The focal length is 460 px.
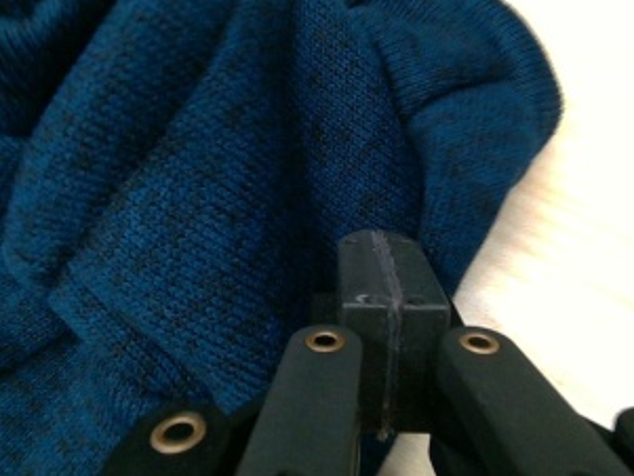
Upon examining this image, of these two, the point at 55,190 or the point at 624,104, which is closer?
the point at 55,190

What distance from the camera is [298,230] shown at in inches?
3.90

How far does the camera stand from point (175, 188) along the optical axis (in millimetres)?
90

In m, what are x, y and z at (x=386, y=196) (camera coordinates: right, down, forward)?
(0.016, -0.009, 0.102)

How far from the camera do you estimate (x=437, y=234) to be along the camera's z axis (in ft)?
0.313

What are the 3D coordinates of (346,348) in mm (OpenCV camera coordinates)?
(4, 16, 68)

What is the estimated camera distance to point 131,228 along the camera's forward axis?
90 millimetres

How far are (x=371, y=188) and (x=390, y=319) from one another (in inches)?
1.47

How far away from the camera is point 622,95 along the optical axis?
0.466ft

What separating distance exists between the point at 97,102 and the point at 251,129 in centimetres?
3.0

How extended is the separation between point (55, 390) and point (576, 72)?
0.566 ft

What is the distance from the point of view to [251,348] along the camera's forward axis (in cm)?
8.9

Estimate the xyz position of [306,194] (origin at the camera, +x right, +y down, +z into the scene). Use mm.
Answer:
(-2, -10, 104)

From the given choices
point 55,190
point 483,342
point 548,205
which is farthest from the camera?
point 548,205

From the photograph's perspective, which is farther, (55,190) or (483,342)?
(55,190)

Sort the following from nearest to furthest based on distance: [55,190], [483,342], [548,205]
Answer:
[483,342]
[55,190]
[548,205]

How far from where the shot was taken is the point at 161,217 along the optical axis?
90 millimetres

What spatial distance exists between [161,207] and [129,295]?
0.71 inches

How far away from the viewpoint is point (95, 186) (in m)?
0.092

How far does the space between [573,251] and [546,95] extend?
0.042m

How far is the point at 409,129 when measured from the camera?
0.356 feet

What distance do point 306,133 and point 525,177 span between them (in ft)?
0.225
